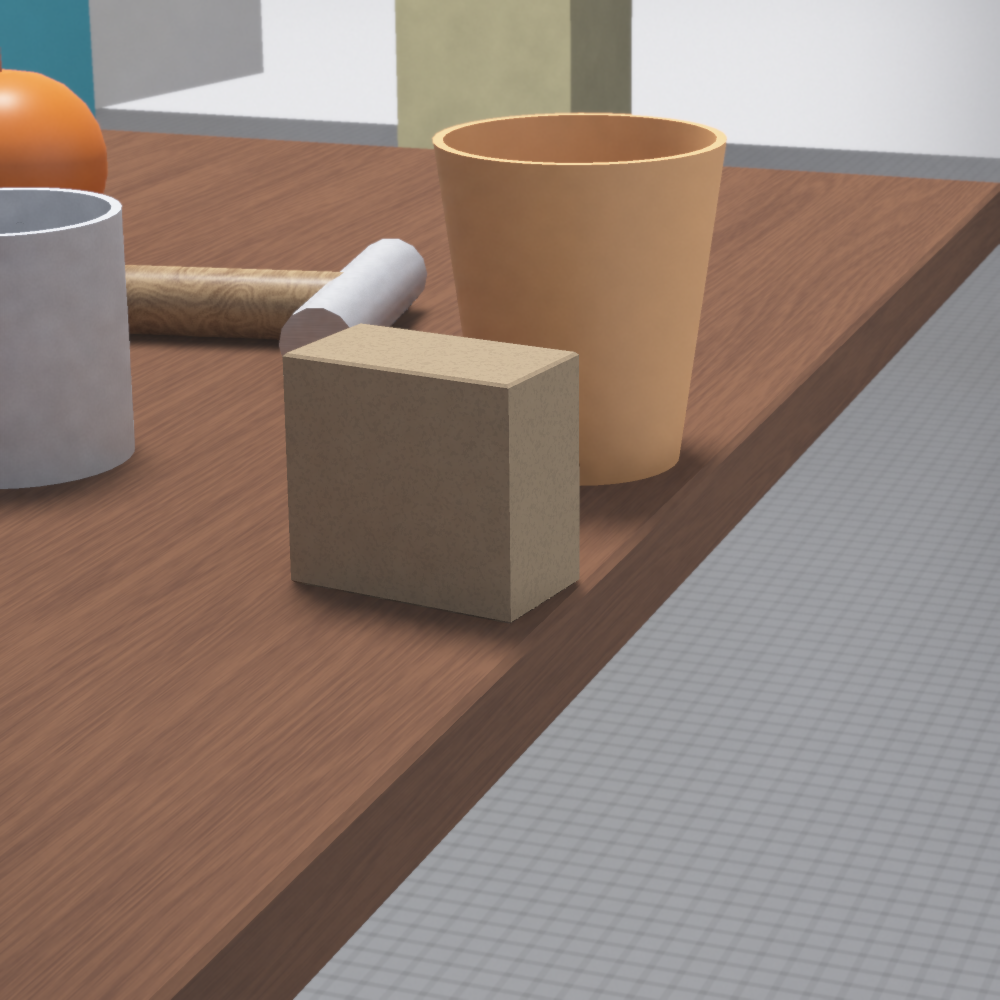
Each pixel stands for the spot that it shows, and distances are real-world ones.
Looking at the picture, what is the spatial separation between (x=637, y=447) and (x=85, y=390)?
16.5cm

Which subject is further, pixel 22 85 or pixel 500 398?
pixel 22 85

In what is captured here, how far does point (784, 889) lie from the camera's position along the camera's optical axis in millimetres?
2114

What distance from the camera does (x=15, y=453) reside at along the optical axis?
2.506 ft

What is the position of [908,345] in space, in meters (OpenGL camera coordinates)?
(0.598, 0.226, -3.780)

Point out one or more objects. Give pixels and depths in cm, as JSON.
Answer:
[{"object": "mug", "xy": [62, 337], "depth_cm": 76.0}]

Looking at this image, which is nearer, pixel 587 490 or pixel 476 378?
pixel 476 378

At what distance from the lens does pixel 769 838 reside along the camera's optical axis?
7.236ft

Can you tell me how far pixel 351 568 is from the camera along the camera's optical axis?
26.54 inches

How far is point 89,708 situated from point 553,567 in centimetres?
13.1

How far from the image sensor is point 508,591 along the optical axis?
651 mm

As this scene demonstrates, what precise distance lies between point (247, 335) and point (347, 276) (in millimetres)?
44

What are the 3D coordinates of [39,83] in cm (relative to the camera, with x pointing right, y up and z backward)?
(-18.5, 16.8, -103.9)

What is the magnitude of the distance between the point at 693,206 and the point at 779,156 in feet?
14.946

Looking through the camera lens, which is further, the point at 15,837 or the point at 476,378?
the point at 476,378

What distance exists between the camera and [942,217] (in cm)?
112.4

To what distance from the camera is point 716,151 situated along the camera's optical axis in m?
0.745

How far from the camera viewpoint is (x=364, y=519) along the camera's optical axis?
66.8 centimetres
